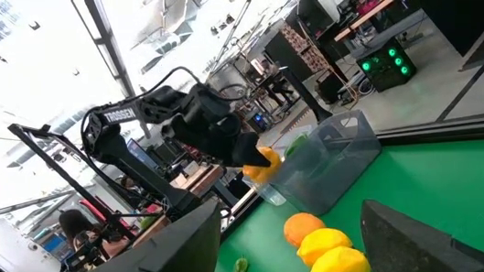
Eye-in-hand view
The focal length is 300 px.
[request] In which direction and by how much should the end effector translate sideways to align with the orange at (302, 223)?
1) 5 cm to the right
2) 5 cm to the left
[reply] 1)
[request] How far left/right, up/down and in/out from the fingertips is the lemon at (340, 270)?
1) 7 cm to the right; 16 cm up; 16 cm forward
2) 7 cm to the left; 16 cm down; 16 cm forward
3) 7 cm to the right; 16 cm down; 16 cm forward
4) 7 cm to the left; 16 cm up; 16 cm forward
[reply] 3)
[request] how far forward must the claw go to be level with the orange at (302, 223)
1) 116 cm
2) 29 cm
3) 58 cm
[reply] 2)
